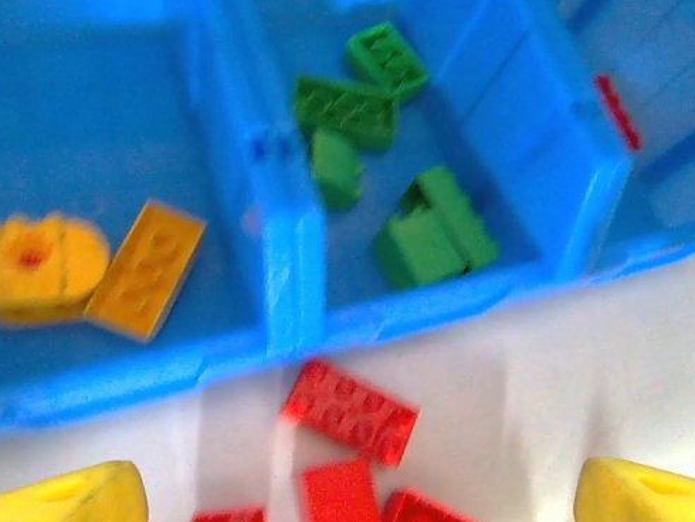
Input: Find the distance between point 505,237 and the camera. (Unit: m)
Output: From the lens, point 505,237 is about 0.315 meters away.
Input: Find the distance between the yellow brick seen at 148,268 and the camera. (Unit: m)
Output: From the lens, the yellow brick seen at 148,268 is about 0.270 meters away.
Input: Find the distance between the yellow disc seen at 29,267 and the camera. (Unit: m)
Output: From the lens, the yellow disc seen at 29,267 is about 0.245 meters away.
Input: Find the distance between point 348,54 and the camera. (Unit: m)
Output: From the lens, point 348,54 is about 0.365 meters away.
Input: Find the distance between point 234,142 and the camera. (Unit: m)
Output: From the lens, point 234,142 is about 0.224 meters away.
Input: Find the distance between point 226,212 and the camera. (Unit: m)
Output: From the lens, point 226,212 is about 0.286 meters away.
